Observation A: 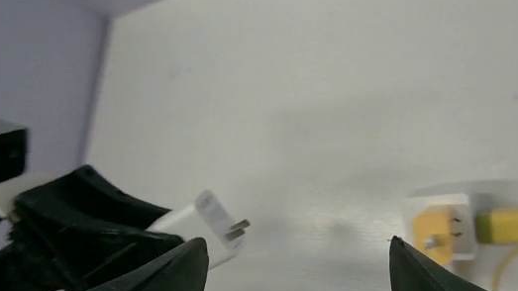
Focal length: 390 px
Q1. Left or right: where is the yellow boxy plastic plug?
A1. right

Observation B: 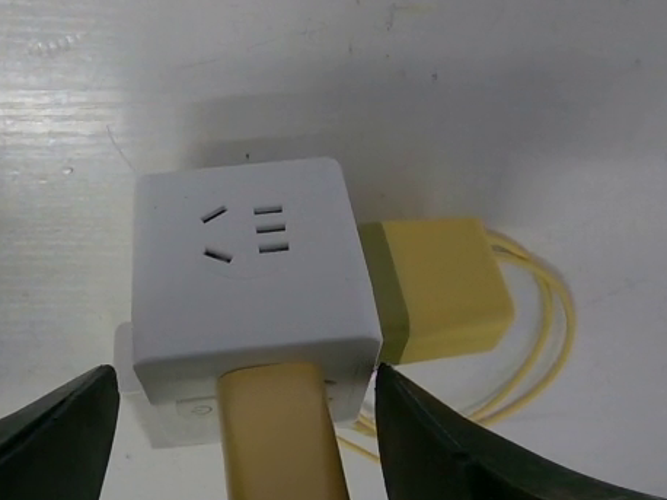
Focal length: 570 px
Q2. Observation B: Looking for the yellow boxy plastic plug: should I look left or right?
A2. right

